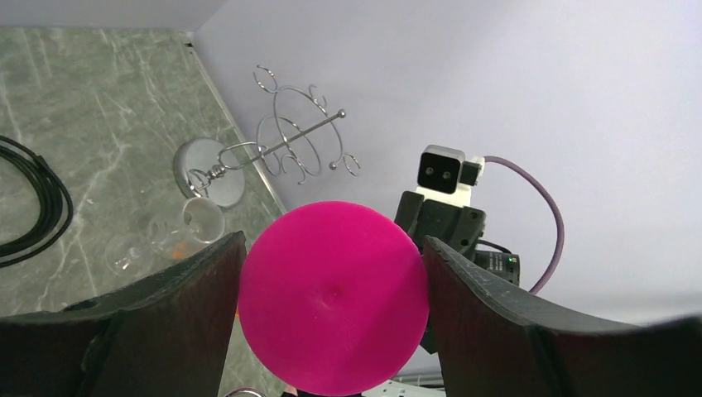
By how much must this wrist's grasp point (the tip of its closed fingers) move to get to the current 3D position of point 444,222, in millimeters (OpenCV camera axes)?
(95, 3, 187)

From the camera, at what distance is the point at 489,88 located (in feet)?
2.044

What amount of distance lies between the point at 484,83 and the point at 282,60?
40.2cm

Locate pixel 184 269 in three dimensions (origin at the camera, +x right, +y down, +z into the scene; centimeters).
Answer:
(-4.8, 2.0, 10.3)

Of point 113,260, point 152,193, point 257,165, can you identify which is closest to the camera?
point 113,260

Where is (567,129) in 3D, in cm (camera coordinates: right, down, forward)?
(37.1, -12.2, 60.6)

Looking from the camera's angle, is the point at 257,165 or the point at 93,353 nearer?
the point at 93,353

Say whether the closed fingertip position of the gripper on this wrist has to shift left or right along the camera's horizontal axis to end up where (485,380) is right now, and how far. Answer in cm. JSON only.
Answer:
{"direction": "right", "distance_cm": 3.9}

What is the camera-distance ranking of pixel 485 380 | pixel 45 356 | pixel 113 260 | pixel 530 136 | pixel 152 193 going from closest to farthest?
pixel 45 356
pixel 485 380
pixel 113 260
pixel 152 193
pixel 530 136

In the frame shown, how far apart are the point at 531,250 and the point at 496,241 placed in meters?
0.067

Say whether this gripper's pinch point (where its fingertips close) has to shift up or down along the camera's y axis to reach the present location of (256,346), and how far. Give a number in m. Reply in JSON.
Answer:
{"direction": "down", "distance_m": 0.039}

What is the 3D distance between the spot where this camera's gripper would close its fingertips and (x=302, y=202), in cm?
71.4

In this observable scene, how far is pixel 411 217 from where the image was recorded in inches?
13.09

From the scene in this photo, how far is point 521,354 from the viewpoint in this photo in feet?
0.225

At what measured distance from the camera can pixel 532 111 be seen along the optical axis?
2.010 feet

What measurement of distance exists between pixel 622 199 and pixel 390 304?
0.668 metres

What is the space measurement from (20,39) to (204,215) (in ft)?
1.202

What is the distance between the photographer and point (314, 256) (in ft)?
0.455

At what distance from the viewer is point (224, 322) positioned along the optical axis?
0.126m

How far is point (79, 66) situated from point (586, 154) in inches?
32.89

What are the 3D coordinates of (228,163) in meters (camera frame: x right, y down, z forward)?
(-0.248, -0.076, 0.726)

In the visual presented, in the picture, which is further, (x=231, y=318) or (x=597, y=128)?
(x=597, y=128)

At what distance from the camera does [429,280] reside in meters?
0.137

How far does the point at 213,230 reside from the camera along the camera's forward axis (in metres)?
0.441

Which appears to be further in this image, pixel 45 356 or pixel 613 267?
pixel 613 267

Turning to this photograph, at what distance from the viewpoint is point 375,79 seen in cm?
68.7

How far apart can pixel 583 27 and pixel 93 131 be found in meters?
0.761
